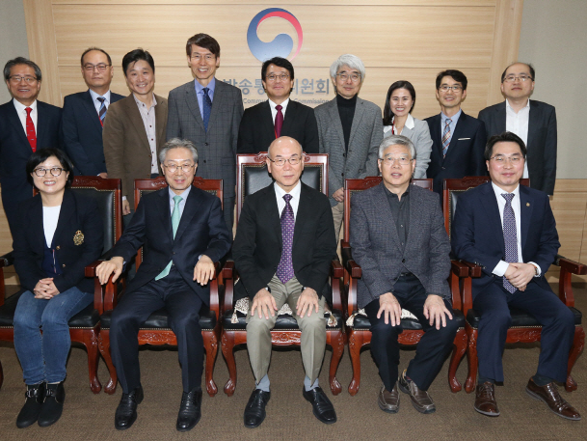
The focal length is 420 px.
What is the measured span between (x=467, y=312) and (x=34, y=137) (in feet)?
11.8

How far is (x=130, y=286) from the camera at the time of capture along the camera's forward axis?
2654mm

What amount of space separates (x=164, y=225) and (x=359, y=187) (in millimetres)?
1377

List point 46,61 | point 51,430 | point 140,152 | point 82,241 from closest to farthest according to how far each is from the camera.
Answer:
point 51,430 → point 82,241 → point 140,152 → point 46,61

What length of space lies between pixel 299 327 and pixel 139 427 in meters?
1.04

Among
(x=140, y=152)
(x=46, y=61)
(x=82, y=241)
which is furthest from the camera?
(x=46, y=61)

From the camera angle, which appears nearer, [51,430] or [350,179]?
[51,430]

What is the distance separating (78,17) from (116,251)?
9.42 feet

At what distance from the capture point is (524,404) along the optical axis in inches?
99.9

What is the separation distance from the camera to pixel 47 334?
7.95ft

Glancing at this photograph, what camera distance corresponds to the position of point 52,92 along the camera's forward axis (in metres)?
4.28

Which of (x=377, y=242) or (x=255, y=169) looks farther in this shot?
(x=255, y=169)

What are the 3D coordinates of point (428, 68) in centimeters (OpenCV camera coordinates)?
(139, -156, 437)

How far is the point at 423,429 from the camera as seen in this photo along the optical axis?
2.31 metres

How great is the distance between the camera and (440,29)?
169 inches

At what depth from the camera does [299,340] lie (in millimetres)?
2476

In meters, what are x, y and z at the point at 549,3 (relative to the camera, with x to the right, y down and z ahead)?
(2.58, -2.19, 4.29)

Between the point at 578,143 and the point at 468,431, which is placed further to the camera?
the point at 578,143

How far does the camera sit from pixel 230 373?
261 centimetres

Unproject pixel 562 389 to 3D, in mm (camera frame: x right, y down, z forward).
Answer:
(1704, 1069, 2696)

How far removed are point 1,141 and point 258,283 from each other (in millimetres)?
2647

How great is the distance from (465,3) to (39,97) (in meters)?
4.45

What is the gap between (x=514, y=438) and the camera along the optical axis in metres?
2.24
